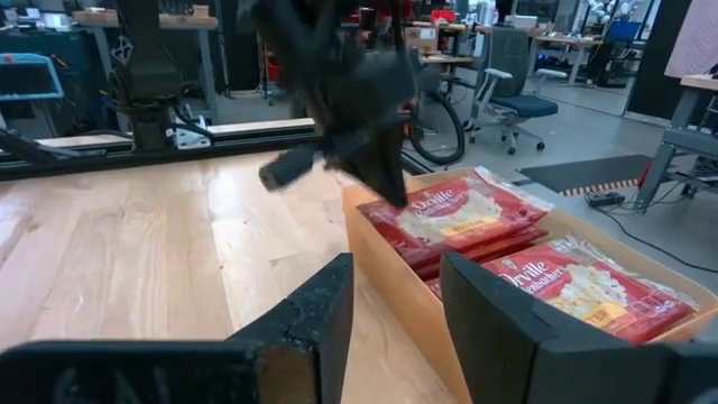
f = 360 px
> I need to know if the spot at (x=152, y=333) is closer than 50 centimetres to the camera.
Yes
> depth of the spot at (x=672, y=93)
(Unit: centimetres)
391.9 centimetres
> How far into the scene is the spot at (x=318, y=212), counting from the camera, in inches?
18.0 inches
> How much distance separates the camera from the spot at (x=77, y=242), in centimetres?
37.8 centimetres
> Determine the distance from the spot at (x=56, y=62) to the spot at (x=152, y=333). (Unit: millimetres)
2404 millimetres
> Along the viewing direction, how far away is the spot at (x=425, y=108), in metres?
3.545 metres
